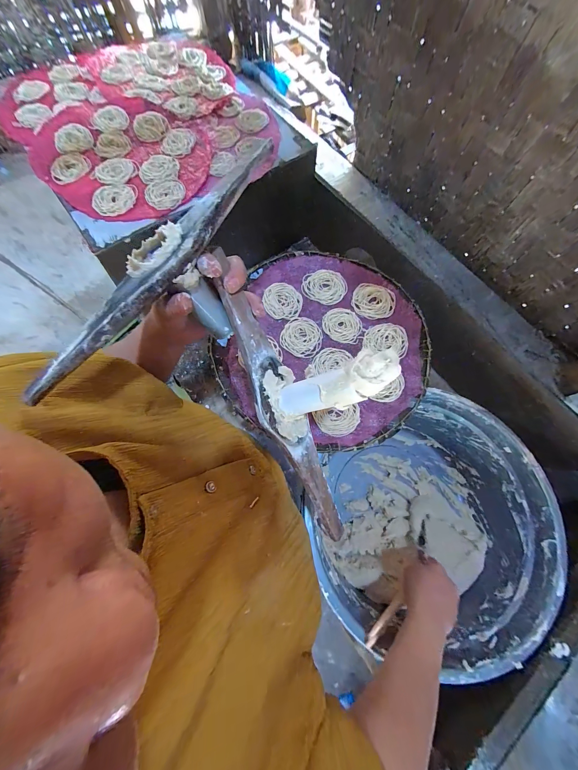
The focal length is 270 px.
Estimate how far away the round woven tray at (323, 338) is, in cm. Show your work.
Edges: (248, 287), (428, 377)
Actual span ≈ 35.9 cm
Span in the image = √((428 − 248)² + (377 − 287)²) = 201 px
Depth = focal length × actual span / span in the image = 270 × 35.9 / 201 = 48.2 cm
